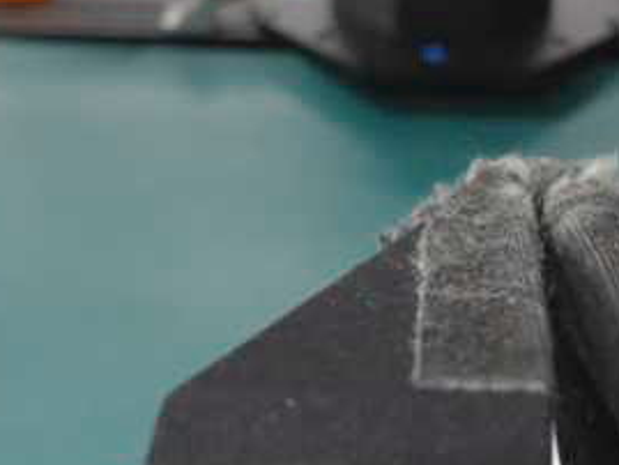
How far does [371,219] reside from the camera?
666mm

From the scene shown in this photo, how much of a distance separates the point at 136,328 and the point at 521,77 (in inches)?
9.78

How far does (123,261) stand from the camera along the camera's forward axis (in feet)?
2.099

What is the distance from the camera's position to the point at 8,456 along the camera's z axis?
1.784 feet

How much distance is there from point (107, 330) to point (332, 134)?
0.176 metres

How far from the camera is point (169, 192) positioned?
68.4 cm

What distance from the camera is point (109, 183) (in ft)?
2.266

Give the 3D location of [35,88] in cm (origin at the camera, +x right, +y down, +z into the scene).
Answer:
(-13.8, -7.3, 76.1)

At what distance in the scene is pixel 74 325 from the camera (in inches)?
23.79

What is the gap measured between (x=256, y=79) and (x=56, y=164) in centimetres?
12.2

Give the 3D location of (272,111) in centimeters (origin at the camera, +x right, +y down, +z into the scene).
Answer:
(-1.8, -6.0, 74.5)

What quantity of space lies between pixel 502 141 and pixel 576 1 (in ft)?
0.403

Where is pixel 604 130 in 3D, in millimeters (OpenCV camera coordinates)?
(146, -50, 731)

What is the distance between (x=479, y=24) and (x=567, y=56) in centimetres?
4.7

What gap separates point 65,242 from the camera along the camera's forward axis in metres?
0.651

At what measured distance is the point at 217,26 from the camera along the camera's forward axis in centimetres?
80.4

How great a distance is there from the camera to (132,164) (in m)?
0.704

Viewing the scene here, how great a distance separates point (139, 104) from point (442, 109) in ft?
0.497
